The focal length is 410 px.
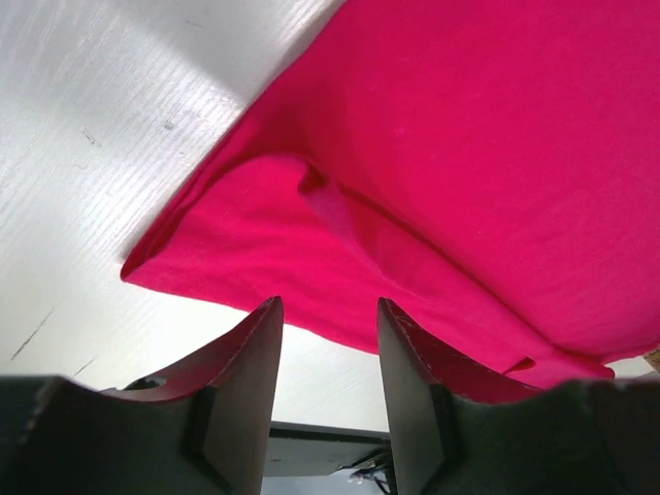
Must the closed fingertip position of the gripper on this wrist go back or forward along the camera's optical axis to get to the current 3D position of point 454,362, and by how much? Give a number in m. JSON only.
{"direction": "back", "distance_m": 0.066}

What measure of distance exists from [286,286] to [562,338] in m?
0.360

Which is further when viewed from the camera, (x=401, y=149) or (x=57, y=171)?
(x=401, y=149)

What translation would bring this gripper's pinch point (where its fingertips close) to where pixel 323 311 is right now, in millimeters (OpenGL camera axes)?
(-5, -24, -136)

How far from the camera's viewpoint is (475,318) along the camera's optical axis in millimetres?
355

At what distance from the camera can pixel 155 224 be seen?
19.0 centimetres

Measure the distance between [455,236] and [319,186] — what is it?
4.25 inches

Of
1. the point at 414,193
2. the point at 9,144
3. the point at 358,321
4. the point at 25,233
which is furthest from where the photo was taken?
the point at 358,321

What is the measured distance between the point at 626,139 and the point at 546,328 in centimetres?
24.4

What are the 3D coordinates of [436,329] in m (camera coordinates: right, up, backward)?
(0.091, -0.066, -0.352)

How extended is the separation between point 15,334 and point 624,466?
11.10 inches

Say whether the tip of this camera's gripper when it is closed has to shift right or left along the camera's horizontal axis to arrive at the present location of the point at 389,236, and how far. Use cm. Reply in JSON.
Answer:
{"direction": "right", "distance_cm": 3.5}

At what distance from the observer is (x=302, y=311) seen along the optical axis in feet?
0.918

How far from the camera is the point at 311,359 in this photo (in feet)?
1.114

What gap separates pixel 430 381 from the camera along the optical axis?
7.1cm

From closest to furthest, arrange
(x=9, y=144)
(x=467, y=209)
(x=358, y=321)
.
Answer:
(x=9, y=144) < (x=467, y=209) < (x=358, y=321)

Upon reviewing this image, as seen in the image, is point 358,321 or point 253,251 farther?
point 358,321

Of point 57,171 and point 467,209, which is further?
point 467,209

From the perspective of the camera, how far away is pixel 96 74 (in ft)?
0.448

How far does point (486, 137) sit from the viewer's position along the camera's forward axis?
20.0cm

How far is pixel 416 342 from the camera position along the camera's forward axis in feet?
0.316

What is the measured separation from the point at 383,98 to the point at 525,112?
0.247ft

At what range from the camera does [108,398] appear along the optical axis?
0.129 feet

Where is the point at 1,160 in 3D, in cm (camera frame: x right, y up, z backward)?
(-12.5, 3.5, -15.1)

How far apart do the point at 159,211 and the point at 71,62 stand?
0.070 meters

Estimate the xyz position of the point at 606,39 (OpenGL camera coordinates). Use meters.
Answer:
(0.119, 0.093, -0.173)

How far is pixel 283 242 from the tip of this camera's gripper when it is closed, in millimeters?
80
